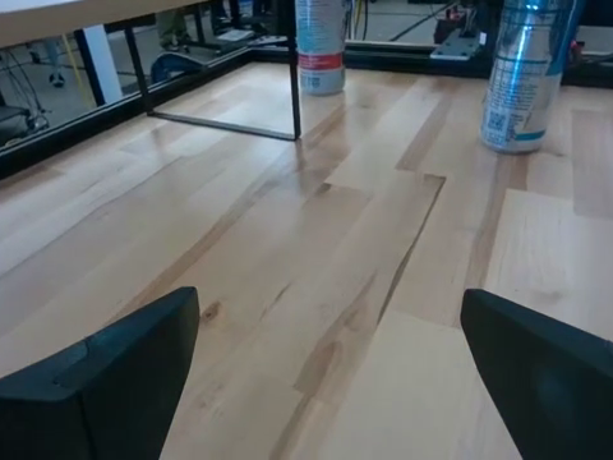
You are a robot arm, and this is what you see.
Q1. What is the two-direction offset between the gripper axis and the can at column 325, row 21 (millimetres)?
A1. 23 millimetres to the right, then 122 millimetres up

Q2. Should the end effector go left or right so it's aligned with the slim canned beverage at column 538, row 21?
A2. right

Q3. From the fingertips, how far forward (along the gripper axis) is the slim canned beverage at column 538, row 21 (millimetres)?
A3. around 235 millimetres

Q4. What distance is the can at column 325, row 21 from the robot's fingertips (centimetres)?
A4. around 43.3 centimetres

